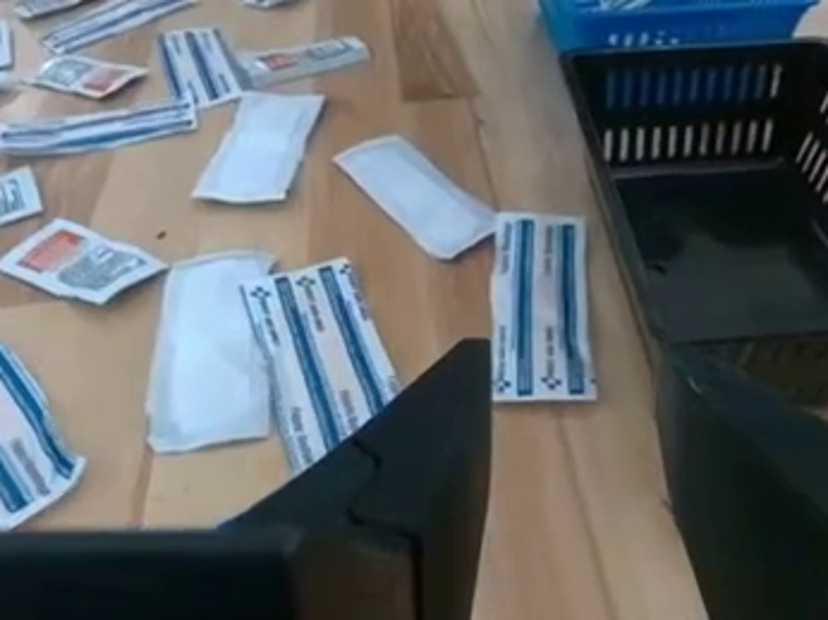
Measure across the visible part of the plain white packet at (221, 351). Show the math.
Actual size ≈ 3.6 cm
Edge pixels: (155, 350), (263, 353)
Size in the image = √((263 - 155)² + (353 - 350)²) = 108 px
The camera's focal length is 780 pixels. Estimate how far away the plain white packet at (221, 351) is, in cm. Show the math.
Distance = focal length × actual size / size in the image = 780 × 3.6 / 108 = 26.0 cm
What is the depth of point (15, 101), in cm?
37.7
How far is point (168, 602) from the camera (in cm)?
3.6
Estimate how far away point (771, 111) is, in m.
0.32
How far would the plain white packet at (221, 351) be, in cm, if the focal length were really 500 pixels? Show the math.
Distance = focal length × actual size / size in the image = 500 × 3.6 / 108 = 16.7 cm
